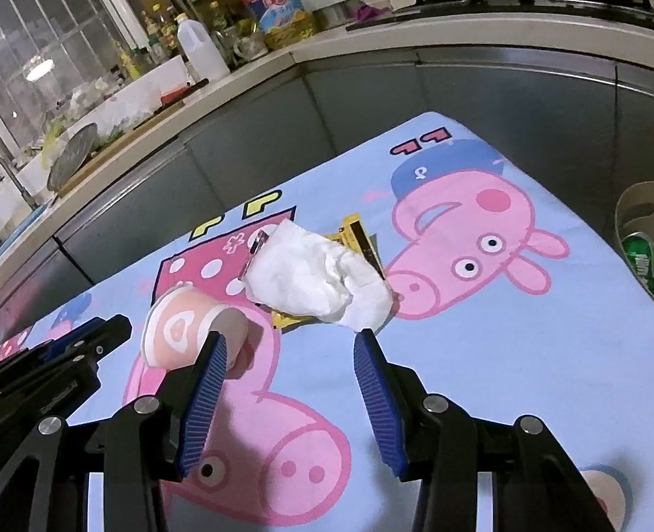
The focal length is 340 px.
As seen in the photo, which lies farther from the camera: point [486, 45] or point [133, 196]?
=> point [133, 196]
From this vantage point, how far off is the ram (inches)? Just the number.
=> Ram not found.
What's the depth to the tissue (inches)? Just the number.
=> 10.5
